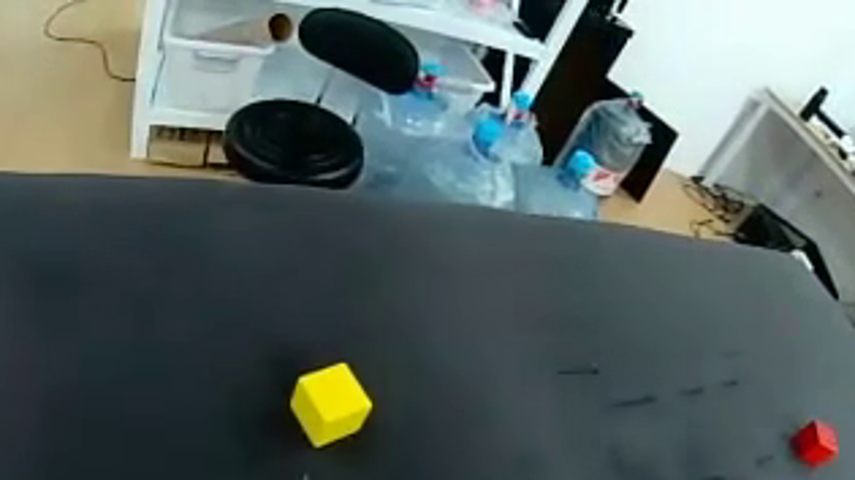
Input: For the red cube located at (815, 446), the stationary target, which direction must the yellow cube located at (332, 405) be moved horizontally in the image?
Output: Right.
Input: depth relative to the camera, the red cube located at (815, 446) vs the yellow cube located at (332, 405): farther or closer?
Output: Farther.
Input: Do you think the yellow cube located at (332, 405) is narrow enough for the gripper fingers if they open to 0.02 meters? (Y/N)
Output: N.
